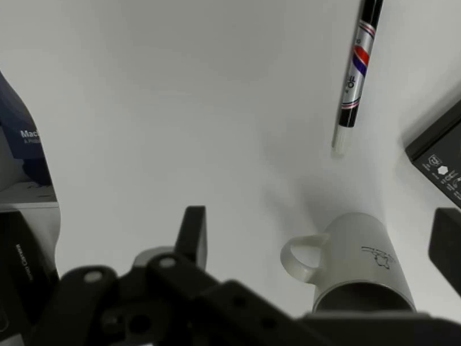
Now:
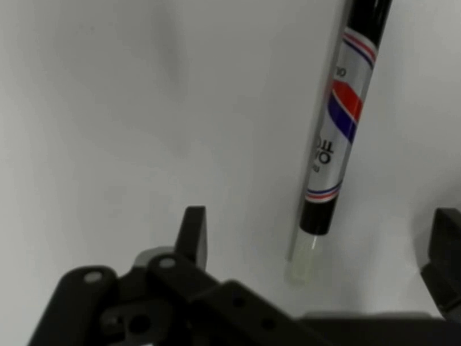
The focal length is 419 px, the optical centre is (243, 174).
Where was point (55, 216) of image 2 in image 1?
[207, 125]
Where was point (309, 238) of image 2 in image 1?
[343, 129]
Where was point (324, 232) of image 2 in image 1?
[351, 126]
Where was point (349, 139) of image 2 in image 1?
[363, 74]
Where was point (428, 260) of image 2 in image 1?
[408, 142]
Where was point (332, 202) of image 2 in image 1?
[354, 109]
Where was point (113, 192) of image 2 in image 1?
[239, 110]
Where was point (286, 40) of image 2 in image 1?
[331, 27]
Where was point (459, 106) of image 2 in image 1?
[418, 56]
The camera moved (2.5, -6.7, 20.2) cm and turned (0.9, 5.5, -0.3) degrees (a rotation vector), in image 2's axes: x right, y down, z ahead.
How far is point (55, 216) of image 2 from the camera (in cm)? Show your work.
In image 1: (207, 125)
Lens distortion: small
Without the rotation = (207, 125) rotated by (-0.9, -5.5, 0.3) degrees = (166, 131)
Shift in x = 166 − 55 = 111 px
Pixels from centre = 166 − 243 = -77 px
Depth = (focal length × move right − pixels from centre × move ahead) / shift = (419 × 2.5 − (-77) × 20.2) / 111 = (1047.5 − (-1555.4)) / 111 = 2602.9 / 111 = 23.4 cm
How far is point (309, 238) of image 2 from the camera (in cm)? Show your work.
In image 1: (343, 129)
Lens distortion: small
Without the rotation = (343, 129) rotated by (-0.9, -5.5, 0.3) degrees = (301, 137)
Shift in y = 137 − 238 = -101 px
Pixels from centre = 137 − 174 = -37 px
Depth = (focal length × move down − pixels from centre × move ahead) / shift = (419 × (-6.7) − (-37) × 20.2) / (-101) = (-2807.3 − (-747.4)) / (-101) = -2059.9 / (-101) = 20.4 cm
